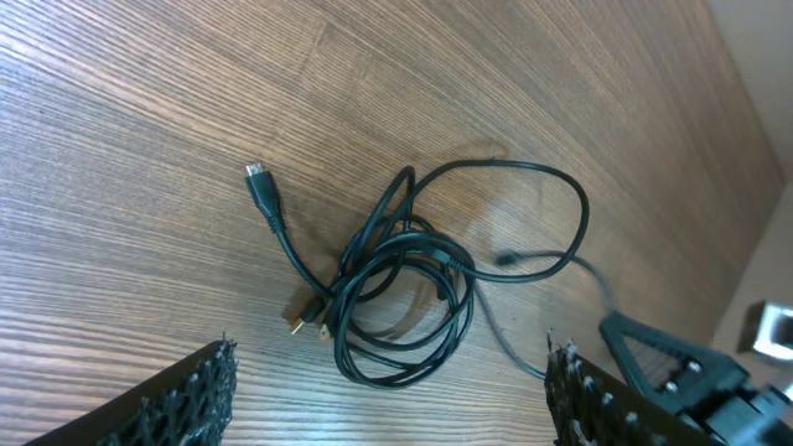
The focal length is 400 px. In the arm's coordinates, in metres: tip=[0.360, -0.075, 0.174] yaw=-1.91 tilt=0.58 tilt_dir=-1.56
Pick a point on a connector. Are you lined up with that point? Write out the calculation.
Connector: at (260, 180)
Going straight down, the gripper lands at: (238, 208)
Error right in the picture: about 0.014 m
Error up in the picture: about 0.017 m
Picture right, in the arm's axes = (cos(yaw), sin(yaw)) = (cos(-1.91), sin(-1.91)) = (-0.333, -0.943)
Picture up, in the arm's axes = (-sin(yaw), cos(yaw)) = (0.943, -0.333)
Move = error right * picture right + error up * picture up = 0.014 * (-0.333, -0.943) + 0.017 * (0.943, -0.333) = (0.011, -0.019) m
Goal = tip + move = (0.360, -0.075) + (0.011, -0.019) = (0.371, -0.094) m
Distance to move = sqrt(0.011^2 + (-0.019)^2) = 0.022 m
Lined up (within 0.02 m)? 0.022 >= 0.02, so no
